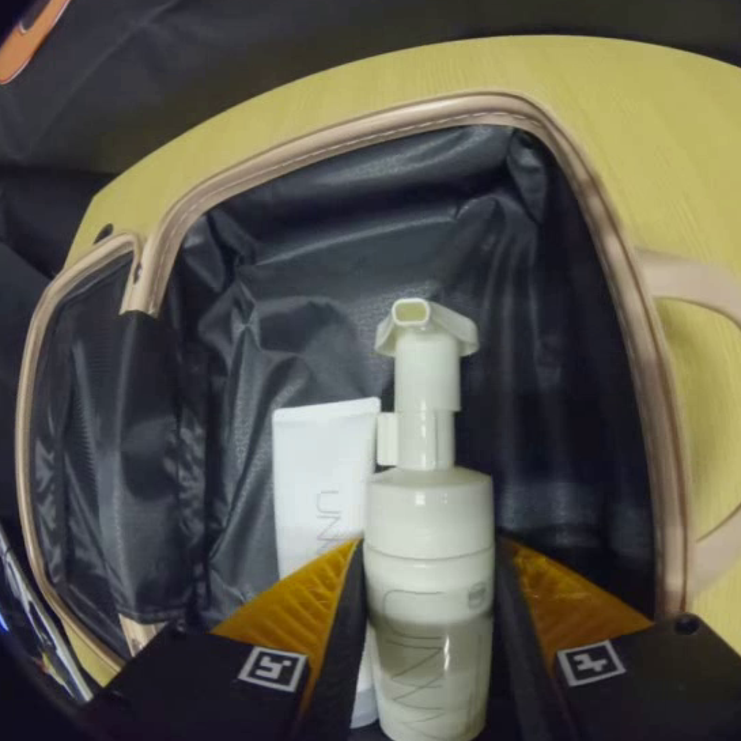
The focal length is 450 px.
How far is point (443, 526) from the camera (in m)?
0.12
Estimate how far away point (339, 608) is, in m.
0.10
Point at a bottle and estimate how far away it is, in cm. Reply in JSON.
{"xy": [428, 495], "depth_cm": 11.7}
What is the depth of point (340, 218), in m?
0.23
